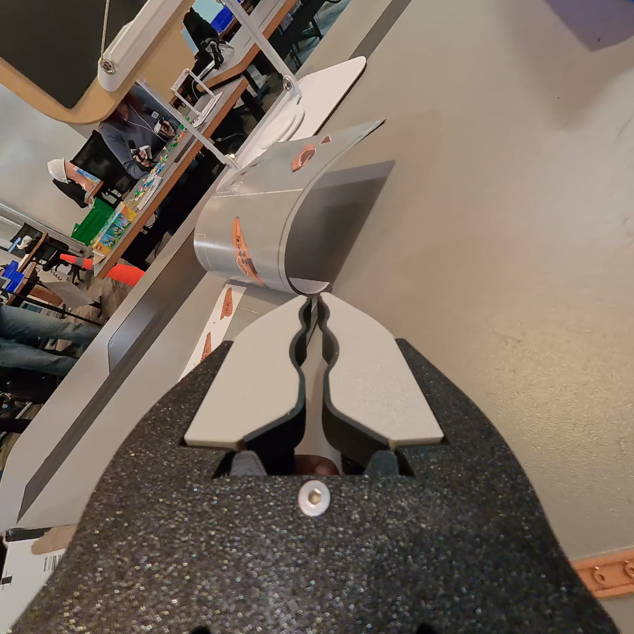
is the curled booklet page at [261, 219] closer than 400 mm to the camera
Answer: yes
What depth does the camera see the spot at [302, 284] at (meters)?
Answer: About 0.201 m from the camera.
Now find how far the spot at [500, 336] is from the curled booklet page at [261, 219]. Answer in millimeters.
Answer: Estimated: 148 mm.
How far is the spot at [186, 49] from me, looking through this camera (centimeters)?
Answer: About 131.9 cm from the camera.
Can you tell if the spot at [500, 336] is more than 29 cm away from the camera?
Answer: no
